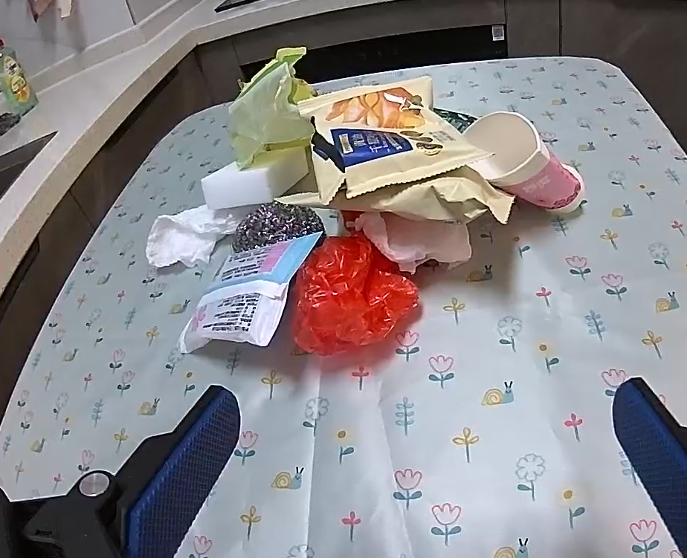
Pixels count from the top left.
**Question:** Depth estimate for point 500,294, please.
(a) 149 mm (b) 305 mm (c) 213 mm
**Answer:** b

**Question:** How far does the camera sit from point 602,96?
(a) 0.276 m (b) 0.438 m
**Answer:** b

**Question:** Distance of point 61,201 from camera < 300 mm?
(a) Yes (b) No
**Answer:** b

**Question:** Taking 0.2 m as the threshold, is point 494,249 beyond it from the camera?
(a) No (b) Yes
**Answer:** b

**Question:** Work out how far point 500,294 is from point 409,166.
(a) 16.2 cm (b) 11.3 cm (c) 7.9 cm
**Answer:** b

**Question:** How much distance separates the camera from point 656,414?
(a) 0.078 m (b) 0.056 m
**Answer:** a

